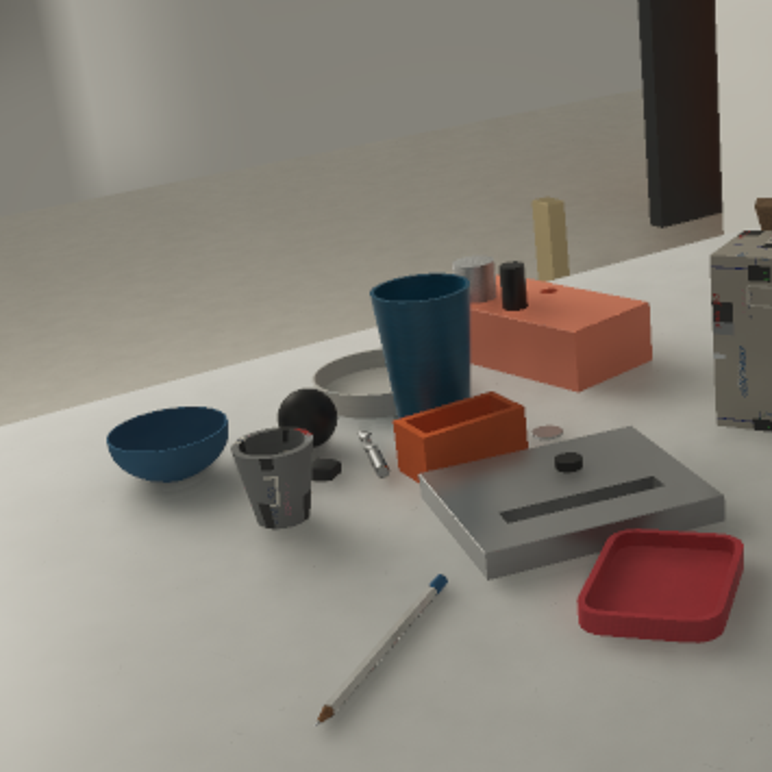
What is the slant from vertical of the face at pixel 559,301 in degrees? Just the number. 89
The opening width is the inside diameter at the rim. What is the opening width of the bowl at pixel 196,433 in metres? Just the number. 0.081
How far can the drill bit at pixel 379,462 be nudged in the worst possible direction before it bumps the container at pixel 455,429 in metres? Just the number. 0.007
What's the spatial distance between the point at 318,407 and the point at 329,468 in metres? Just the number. 0.059
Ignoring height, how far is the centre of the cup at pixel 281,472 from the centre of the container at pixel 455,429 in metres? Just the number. 0.130
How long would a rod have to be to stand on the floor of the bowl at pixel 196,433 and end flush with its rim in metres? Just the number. 0.028
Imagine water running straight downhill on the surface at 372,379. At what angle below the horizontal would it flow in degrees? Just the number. 1
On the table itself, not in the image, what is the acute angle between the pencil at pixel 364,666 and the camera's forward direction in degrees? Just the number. 29
